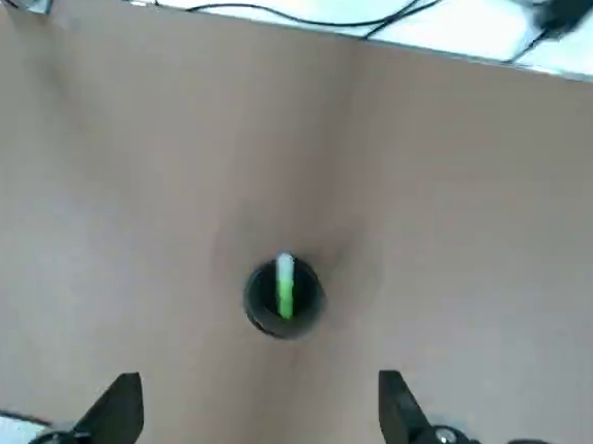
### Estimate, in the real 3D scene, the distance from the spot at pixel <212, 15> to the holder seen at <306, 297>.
0.408 meters

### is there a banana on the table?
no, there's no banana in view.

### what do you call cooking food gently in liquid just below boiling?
simmering

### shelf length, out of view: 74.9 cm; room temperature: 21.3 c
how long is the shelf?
74.9 cm

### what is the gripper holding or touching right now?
nothing

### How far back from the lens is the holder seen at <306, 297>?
0.490 meters

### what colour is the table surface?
it's a brownish tan colour.

